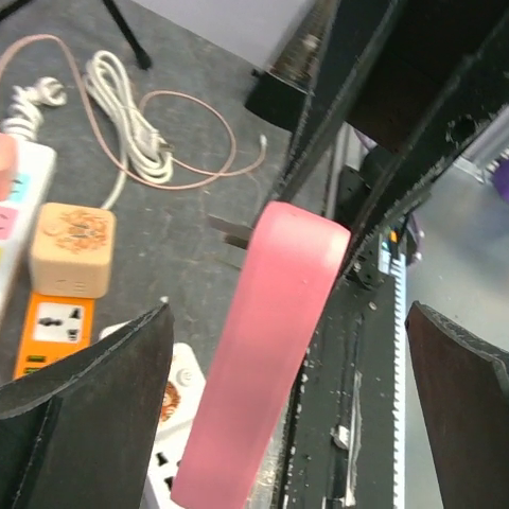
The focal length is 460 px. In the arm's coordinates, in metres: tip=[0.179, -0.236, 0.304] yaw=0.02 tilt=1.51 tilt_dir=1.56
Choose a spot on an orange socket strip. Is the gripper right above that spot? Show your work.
Orange socket strip: pixel (59, 315)
Going straight down, the gripper lands at: (283, 321)
Error right in the image ≈ -0.102 m
Error up in the image ≈ 0.110 m
Image right, in the arm's axes = (cos(yaw), sin(yaw)) = (cos(0.02), sin(0.02)) = (1.000, 0.020)
Image up, in the arm's axes = (-sin(yaw), cos(yaw)) = (-0.020, 1.000)
Move = error right × image right + error up × image up = -0.102 × (1.000, 0.020) + 0.110 × (-0.020, 1.000) = (-0.104, 0.108) m
New position = tip + move = (0.179, -0.236) + (-0.104, 0.108) = (0.075, -0.128) m
Distance to move = √((-0.104)² + 0.108²) = 0.150 m
Lined up (within 0.02 m)? 0.150 ≥ 0.02, so no
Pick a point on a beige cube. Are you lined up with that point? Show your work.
Beige cube: pixel (72, 246)
Going straight down, the gripper lands at: (283, 321)
Error right in the image ≈ -0.099 m
Error up in the image ≈ 0.139 m
Image right, in the arm's axes = (cos(yaw), sin(yaw)) = (cos(0.02), sin(0.02)) = (1.000, 0.020)
Image up, in the arm's axes = (-sin(yaw), cos(yaw)) = (-0.020, 1.000)
Move = error right × image right + error up × image up = -0.099 × (1.000, 0.020) + 0.139 × (-0.020, 1.000) = (-0.102, 0.137) m
New position = tip + move = (0.179, -0.236) + (-0.102, 0.137) = (0.077, -0.099) m
Distance to move = √((-0.102)² + 0.137²) = 0.171 m
Lined up (within 0.02 m)? 0.171 ≥ 0.02, so no
